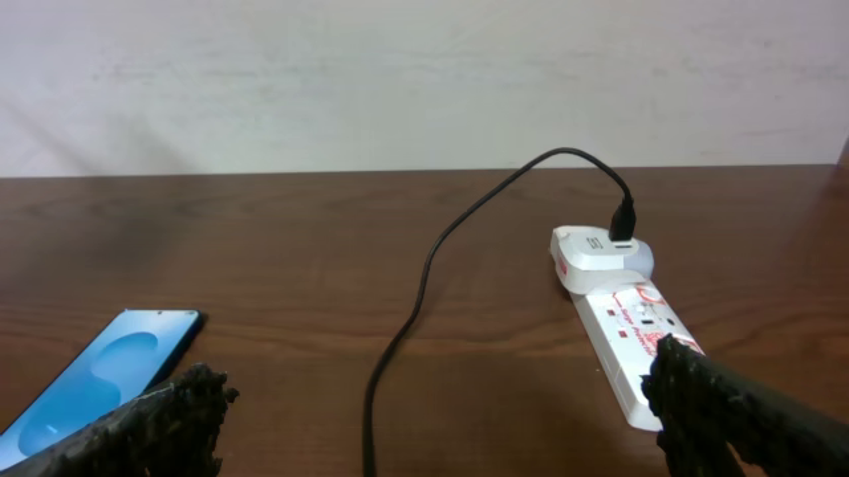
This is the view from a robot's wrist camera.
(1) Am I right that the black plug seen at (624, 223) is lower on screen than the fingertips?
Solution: No
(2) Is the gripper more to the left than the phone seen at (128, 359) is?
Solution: No
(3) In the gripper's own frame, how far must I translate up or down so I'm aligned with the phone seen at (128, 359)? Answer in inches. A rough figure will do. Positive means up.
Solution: -5
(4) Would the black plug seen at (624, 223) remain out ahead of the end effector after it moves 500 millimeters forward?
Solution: No
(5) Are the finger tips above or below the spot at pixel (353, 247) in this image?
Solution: Below
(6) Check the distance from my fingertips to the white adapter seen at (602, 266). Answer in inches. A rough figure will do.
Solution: 10
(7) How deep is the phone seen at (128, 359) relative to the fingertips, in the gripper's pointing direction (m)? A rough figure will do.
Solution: 0.17
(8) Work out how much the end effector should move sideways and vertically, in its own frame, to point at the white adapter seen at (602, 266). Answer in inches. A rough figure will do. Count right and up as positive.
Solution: [5, -3]
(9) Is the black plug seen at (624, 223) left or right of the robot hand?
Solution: right
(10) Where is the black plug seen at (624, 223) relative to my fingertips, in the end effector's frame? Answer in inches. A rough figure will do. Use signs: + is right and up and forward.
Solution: [6, -2, 9]
